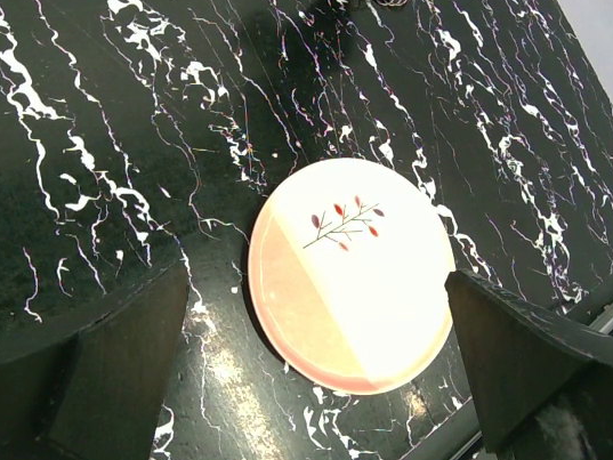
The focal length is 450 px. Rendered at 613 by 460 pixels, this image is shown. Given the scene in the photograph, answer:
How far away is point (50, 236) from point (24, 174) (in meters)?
0.050

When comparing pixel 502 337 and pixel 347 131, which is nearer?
pixel 502 337

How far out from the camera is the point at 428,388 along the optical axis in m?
0.412

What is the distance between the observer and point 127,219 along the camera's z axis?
13.56 inches

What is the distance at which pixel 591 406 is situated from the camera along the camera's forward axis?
6.7 centimetres

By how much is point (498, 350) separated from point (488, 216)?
0.418m

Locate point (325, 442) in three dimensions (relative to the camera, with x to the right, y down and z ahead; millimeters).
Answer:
(16, 173, 365)

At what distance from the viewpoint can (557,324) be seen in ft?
0.297

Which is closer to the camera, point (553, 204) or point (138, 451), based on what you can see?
point (138, 451)

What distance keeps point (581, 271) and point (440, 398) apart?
0.263 meters

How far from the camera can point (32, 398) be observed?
0.234ft

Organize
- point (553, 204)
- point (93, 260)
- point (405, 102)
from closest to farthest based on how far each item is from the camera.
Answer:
1. point (93, 260)
2. point (405, 102)
3. point (553, 204)

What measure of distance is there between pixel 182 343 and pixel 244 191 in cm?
13.3

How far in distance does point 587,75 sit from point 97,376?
74.8 centimetres

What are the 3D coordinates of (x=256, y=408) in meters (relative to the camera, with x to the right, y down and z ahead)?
(-0.039, 0.138, 0.351)

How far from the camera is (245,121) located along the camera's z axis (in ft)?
1.312

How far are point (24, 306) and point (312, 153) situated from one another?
257mm

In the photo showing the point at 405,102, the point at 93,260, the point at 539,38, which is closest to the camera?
the point at 93,260

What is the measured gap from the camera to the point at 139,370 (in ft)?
0.370

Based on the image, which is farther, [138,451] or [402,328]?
[402,328]

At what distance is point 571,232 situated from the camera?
1.756 ft

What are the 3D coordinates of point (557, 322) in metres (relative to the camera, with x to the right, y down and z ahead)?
(0.054, 0.020, 0.093)

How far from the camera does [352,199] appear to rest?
16.33 inches
